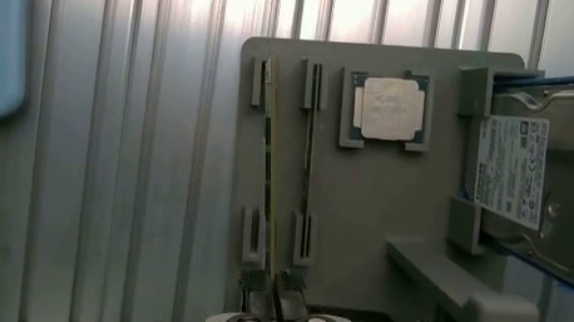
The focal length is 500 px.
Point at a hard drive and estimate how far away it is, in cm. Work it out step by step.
Position in the image: (549, 154)
Edge pixels: (548, 80), (548, 272)
Size in pixels = 272 - 80 = 192 px
Physical size ≈ 10.5 cm
Depth = focal length × physical size / size in pixels = 500 × 10.5 / 192 = 27.3 cm
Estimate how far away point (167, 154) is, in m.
0.370
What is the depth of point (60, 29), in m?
0.368
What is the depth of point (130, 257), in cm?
37.4
